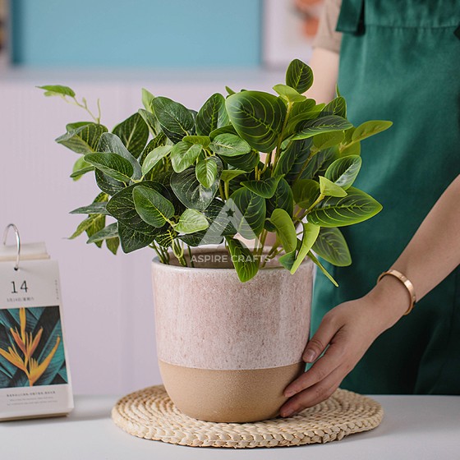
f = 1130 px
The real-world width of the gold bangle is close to 5.0 centimeters.
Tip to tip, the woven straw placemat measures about 27.9 centimeters.
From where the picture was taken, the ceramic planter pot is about 114.8 centimeters away.
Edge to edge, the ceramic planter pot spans 17.4 centimeters.
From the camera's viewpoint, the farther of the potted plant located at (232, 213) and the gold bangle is the gold bangle.
